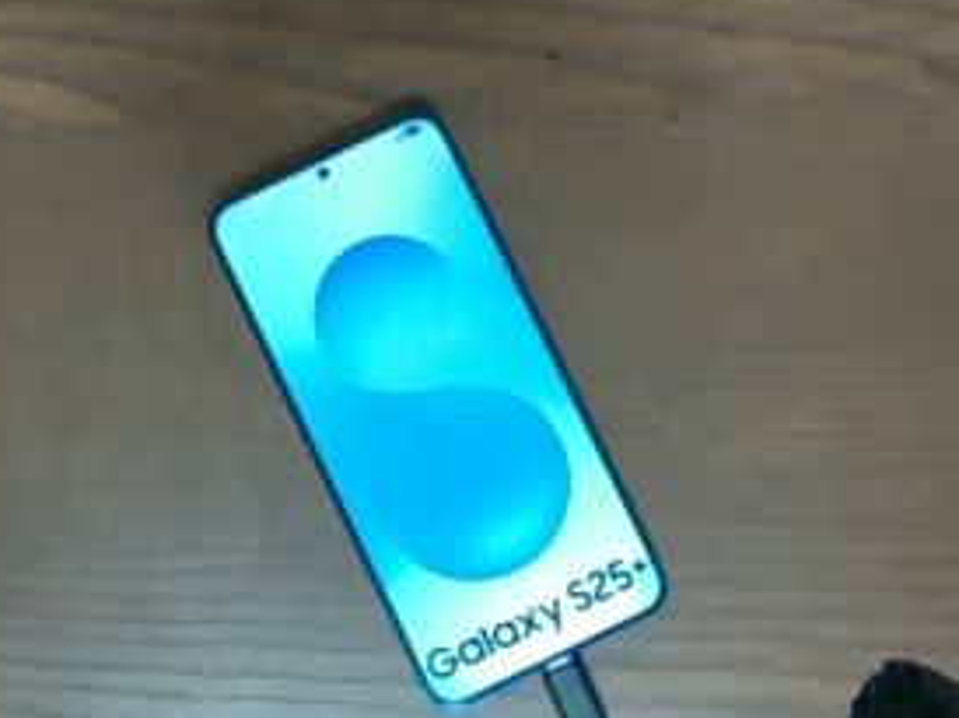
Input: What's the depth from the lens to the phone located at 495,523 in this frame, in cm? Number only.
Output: 32.0
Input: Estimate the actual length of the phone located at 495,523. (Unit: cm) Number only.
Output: 15.7
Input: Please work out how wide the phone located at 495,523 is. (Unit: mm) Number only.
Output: 72
